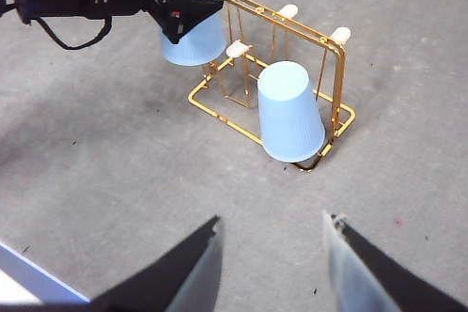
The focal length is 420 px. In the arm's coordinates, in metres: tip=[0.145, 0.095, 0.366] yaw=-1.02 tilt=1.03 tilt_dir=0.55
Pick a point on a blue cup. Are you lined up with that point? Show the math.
Blue cup: pixel (293, 132)
Where the gripper would land if lowered vertically: below the image
Error right in the image: about 0.015 m
Error up in the image: about 0.235 m
Image right, in the arm's axes = (cos(yaw), sin(yaw)) = (cos(-1.02), sin(-1.02)) = (0.523, -0.852)
Image up, in the arm's axes = (-sin(yaw), cos(yaw)) = (0.852, 0.523)
Move = error right * image right + error up * image up = 0.015 * (0.523, -0.852) + 0.235 * (0.852, 0.523) = (0.208, 0.110) m
Goal = tip + move = (0.145, 0.095) + (0.208, 0.110) = (0.353, 0.205) m
Distance to move = sqrt(0.208^2 + 0.110^2) = 0.235 m
Lined up (within 0.02 m)? 0.235 >= 0.02, so no
